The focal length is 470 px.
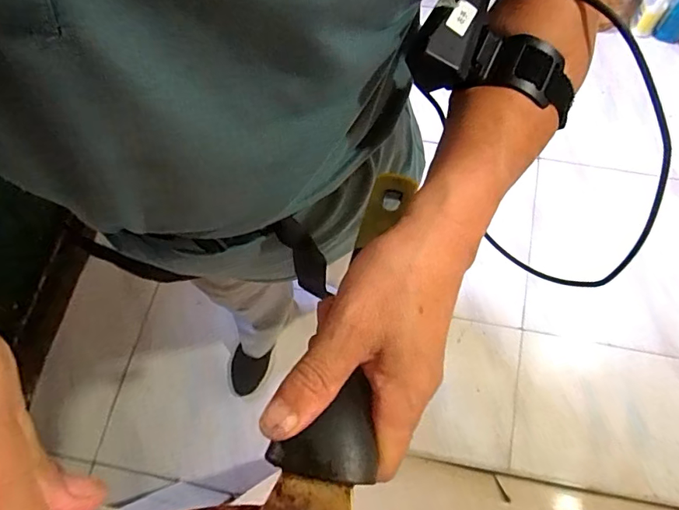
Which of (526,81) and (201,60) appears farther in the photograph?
(526,81)

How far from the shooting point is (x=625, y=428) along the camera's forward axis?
1.133 meters

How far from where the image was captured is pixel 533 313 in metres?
1.243

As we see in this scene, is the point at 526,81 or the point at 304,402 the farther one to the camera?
the point at 526,81

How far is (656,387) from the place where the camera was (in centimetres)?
114.1

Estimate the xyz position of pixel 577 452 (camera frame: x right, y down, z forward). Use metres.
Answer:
(0.583, 0.474, 1.137)

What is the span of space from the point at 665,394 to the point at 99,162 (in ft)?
4.417

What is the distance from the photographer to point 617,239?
1408 mm

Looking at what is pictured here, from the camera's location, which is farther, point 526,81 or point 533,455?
point 533,455

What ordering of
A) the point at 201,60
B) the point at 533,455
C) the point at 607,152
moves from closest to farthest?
the point at 201,60 → the point at 533,455 → the point at 607,152

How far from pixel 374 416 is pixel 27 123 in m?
0.214

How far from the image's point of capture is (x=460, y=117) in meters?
0.266

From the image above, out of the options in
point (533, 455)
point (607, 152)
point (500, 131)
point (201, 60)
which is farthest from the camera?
point (607, 152)

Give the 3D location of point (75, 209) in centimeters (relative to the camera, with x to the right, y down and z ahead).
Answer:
(-15.3, -3.0, 30.5)

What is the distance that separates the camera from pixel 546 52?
0.828 feet

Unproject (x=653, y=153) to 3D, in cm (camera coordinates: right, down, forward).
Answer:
(93.3, -29.9, 125.9)

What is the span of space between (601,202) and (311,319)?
0.993m

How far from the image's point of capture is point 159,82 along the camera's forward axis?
0.216m

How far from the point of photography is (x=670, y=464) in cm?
109.0

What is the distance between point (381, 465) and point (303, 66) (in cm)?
19.8

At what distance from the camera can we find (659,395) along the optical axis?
1.135 meters

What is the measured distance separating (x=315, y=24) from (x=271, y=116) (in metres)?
0.068

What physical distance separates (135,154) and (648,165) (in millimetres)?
1458
